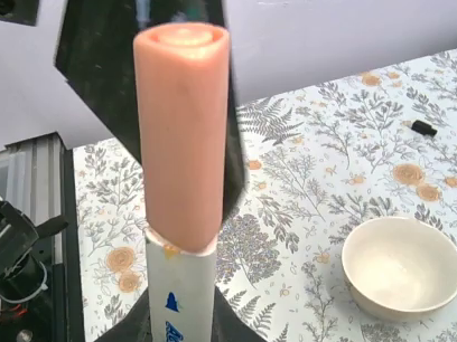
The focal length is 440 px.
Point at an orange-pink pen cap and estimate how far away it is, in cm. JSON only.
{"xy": [180, 58], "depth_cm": 5.8}
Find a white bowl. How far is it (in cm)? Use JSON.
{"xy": [404, 272], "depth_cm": 48.6}
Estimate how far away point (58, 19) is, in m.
0.62
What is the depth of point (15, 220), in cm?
47.5
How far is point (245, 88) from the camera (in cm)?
76.9
